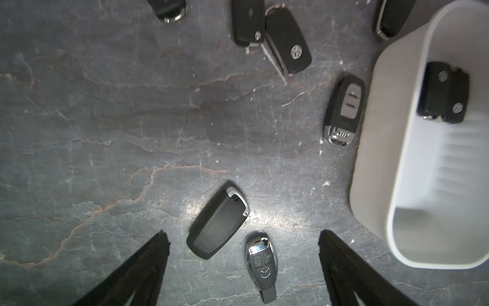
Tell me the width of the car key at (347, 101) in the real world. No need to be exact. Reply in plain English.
Roughly 41 millimeters.
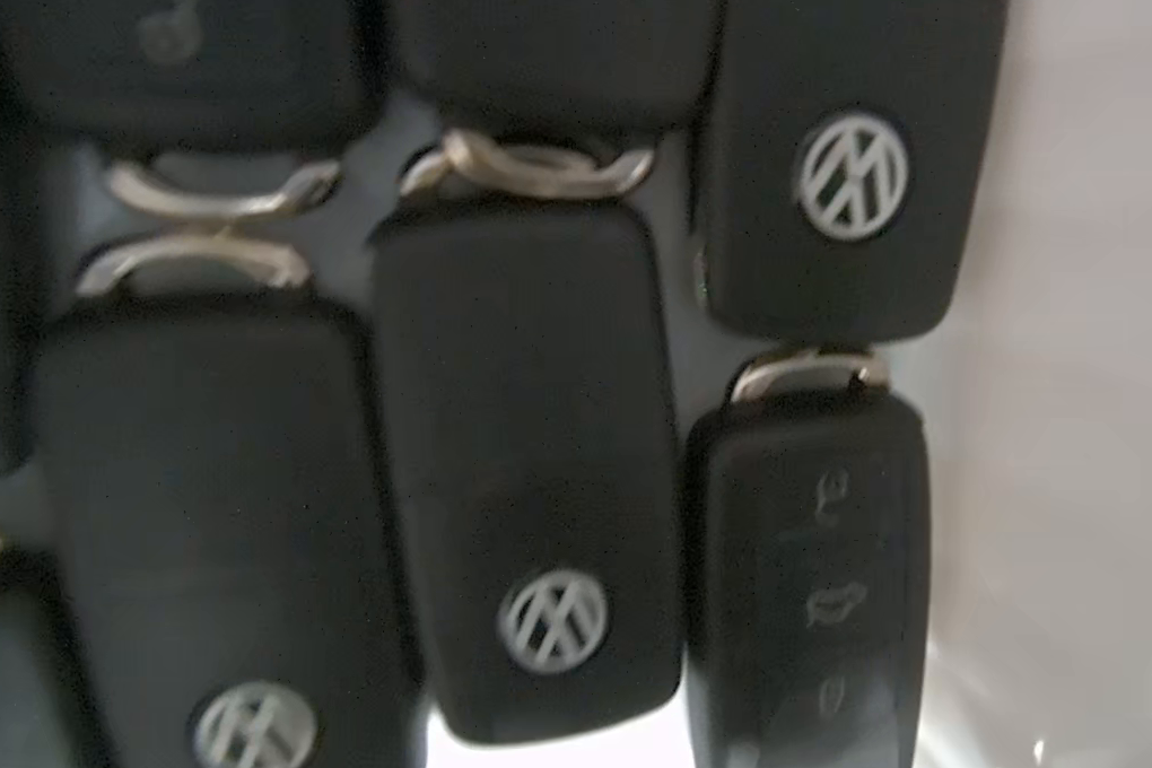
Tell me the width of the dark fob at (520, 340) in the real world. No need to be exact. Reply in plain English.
Roughly 31 millimeters.
